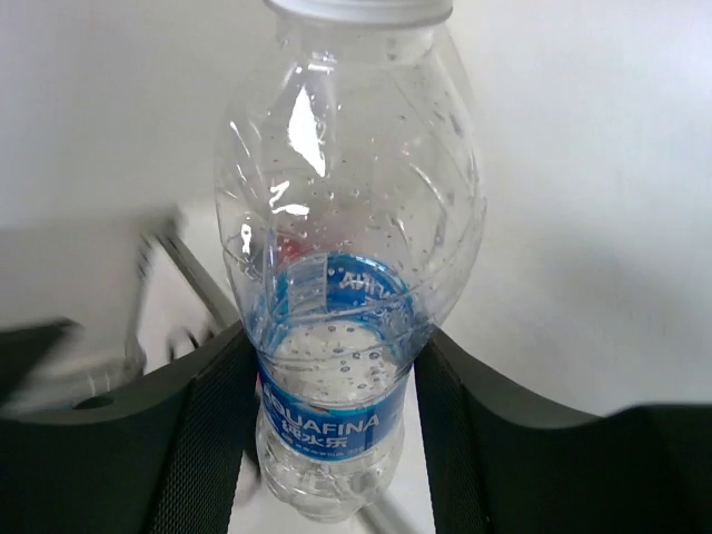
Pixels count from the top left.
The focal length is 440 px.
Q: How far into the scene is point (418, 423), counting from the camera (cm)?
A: 39.1
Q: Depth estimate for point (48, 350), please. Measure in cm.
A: 34.3
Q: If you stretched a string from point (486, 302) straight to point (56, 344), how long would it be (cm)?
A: 34.6
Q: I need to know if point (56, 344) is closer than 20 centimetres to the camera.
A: no
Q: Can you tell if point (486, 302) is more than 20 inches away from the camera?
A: no
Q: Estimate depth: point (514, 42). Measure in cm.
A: 28.5
